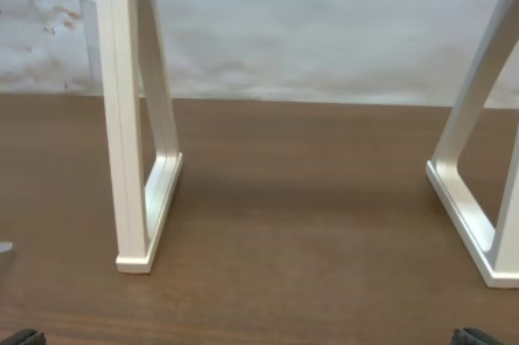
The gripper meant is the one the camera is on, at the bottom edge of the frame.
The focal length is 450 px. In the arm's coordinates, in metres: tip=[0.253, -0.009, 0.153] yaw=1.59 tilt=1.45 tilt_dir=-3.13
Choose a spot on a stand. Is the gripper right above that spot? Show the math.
Stand: pixel (126, 154)
Spot straight below the gripper: below the image
Offset right in the image ≈ -0.087 m
Offset up in the image ≈ 0.208 m
Image right, in the arm's axes = (cos(yaw), sin(yaw)) = (cos(1.59), sin(1.59)) = (-0.019, 1.000)
Image up, in the arm's axes = (-sin(yaw), cos(yaw)) = (-1.000, -0.019)
Move = offset right × image right + offset up × image up = -0.087 × (-0.019, 1.000) + 0.208 × (-1.000, -0.019) = (-0.206, -0.091) m
Goal = tip + move = (0.253, -0.009) + (-0.206, -0.091) = (0.047, -0.100) m
Distance to move = √((-0.206)² + (-0.091)²) = 0.225 m
Lined up (within 0.02 m)? 0.225 ≥ 0.02, so no
